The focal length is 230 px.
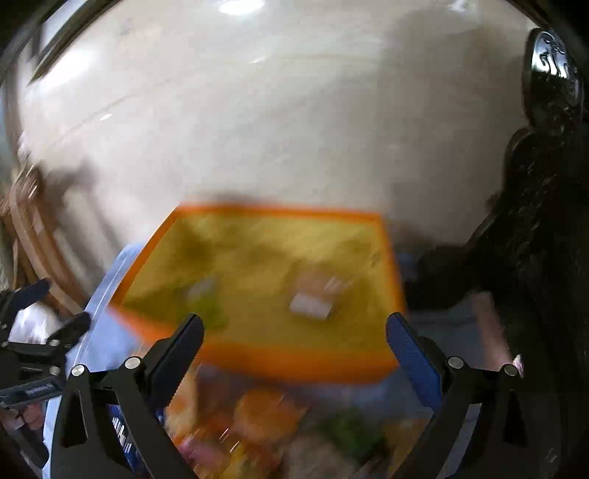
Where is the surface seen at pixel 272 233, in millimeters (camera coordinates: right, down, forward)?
(-36, -30, 369)

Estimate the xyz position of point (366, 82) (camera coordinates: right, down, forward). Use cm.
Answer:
(8.5, -19.7, 20.2)

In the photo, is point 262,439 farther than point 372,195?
No

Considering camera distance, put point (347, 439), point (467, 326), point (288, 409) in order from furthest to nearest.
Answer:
point (467, 326) → point (288, 409) → point (347, 439)

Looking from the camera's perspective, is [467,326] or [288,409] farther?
[467,326]

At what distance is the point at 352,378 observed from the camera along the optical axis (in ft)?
0.764

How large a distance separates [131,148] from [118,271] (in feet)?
0.959

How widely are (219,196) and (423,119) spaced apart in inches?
12.45

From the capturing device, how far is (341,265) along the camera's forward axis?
1.252 feet

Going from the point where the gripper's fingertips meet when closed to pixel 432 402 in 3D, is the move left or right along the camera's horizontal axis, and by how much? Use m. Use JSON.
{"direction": "right", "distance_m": 0.047}

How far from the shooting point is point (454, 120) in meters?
0.203

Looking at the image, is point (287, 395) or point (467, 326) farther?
point (467, 326)

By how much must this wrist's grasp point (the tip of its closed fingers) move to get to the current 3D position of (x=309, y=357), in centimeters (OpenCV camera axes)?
(1.3, 5.9, 6.1)

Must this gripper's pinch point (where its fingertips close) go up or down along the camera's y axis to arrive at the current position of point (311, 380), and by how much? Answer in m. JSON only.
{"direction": "down", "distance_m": 0.124}

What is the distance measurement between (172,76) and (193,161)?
14.1 cm

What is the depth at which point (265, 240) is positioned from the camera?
1.247 feet

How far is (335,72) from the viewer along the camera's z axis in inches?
7.91

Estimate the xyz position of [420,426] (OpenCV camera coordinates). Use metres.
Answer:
(0.167, 0.233, 0.199)

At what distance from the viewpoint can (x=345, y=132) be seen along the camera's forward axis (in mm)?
251

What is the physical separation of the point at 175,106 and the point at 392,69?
0.956 feet

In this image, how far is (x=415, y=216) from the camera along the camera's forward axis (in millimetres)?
312

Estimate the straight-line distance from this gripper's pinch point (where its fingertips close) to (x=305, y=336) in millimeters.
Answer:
201

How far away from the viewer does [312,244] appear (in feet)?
1.220

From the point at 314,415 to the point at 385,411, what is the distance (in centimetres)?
9.6

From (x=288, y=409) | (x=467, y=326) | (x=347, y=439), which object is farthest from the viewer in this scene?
(x=467, y=326)

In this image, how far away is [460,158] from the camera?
0.770ft

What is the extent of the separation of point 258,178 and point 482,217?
1.225 feet
